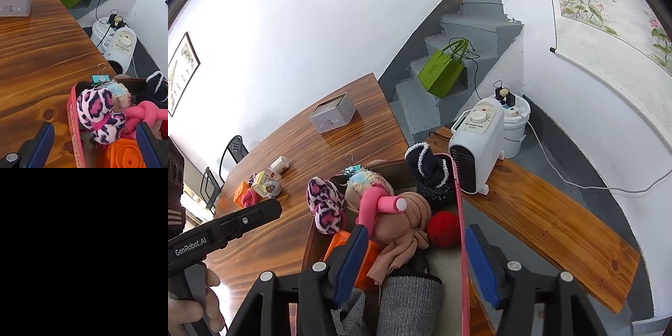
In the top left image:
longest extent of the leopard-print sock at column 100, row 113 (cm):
6.6
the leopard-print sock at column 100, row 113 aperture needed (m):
0.042
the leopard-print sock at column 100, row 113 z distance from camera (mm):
170
